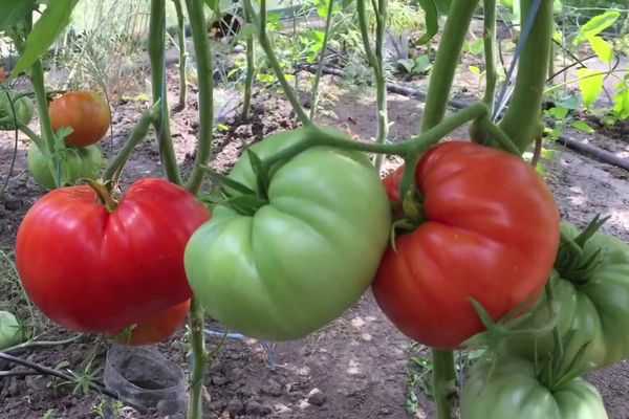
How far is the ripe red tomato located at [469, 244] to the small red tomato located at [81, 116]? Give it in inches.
Around 27.1 inches.
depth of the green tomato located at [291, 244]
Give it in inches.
Around 19.4 inches.
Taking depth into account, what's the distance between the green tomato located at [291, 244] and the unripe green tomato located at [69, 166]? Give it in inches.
Around 27.1 inches.
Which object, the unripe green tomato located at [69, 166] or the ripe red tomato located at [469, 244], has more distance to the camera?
The unripe green tomato.
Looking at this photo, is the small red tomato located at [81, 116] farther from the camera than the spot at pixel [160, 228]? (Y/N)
Y.
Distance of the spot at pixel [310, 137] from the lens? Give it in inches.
Around 20.0 inches.
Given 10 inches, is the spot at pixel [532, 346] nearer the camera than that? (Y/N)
N.
